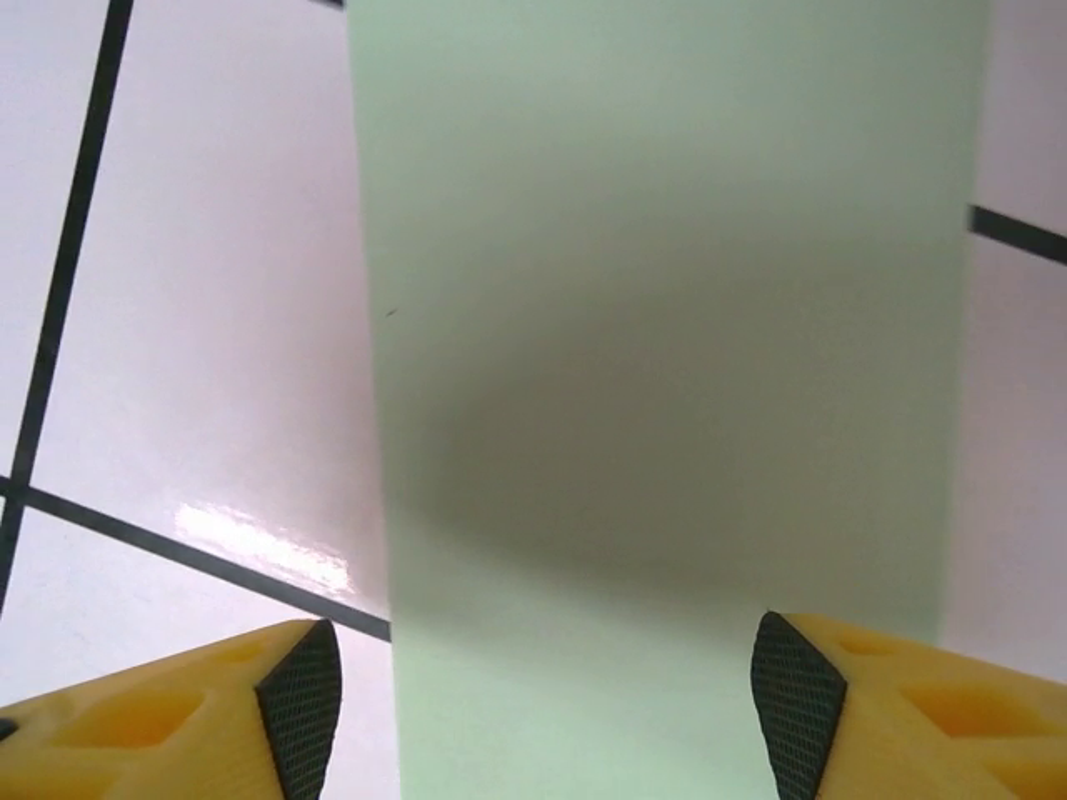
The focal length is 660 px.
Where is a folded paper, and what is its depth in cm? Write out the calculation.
Position in the image: (667, 252)
Edge pixels: (377, 400), (956, 400)
Span in the image = 956 - 377 = 579 px
Physical span ~ 9.6 cm
Distance from the camera = focal length * physical span / span in the image = 660 * 9.6 / 579 = 10.9 cm
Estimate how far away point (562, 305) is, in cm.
10.8
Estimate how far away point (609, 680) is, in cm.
11.9
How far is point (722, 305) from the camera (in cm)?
10.7
